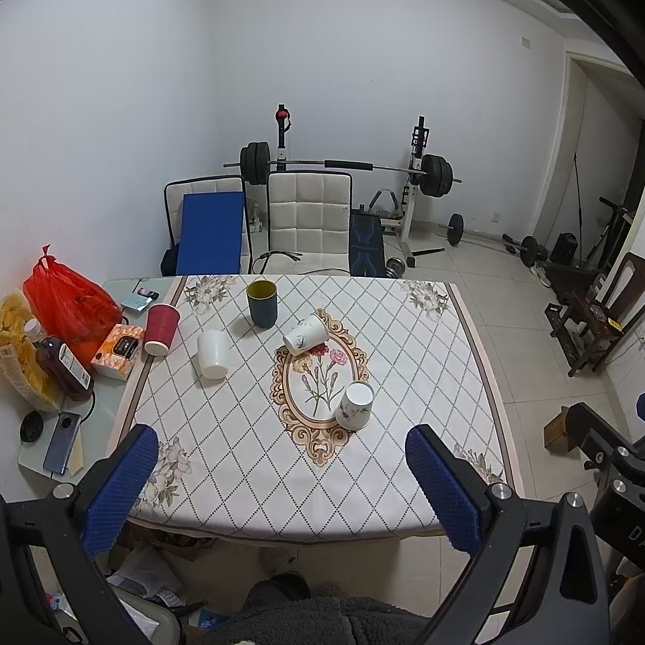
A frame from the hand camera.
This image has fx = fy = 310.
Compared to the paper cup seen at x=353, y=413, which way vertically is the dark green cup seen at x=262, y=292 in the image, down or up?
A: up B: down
A
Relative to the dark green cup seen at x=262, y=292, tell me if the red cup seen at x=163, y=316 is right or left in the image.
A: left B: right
A
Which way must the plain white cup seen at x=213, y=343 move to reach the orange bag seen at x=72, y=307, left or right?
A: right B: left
B
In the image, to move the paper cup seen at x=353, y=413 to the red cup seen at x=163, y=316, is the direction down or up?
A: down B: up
B
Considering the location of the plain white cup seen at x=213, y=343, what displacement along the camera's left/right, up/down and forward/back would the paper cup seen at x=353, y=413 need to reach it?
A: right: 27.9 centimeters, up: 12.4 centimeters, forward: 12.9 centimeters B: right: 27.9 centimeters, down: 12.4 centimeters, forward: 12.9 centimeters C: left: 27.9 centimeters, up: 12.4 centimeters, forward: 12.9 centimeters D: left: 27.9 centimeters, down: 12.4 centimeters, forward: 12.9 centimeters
C
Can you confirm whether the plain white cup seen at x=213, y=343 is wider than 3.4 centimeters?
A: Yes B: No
A
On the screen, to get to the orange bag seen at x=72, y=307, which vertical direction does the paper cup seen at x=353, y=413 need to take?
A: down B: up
B
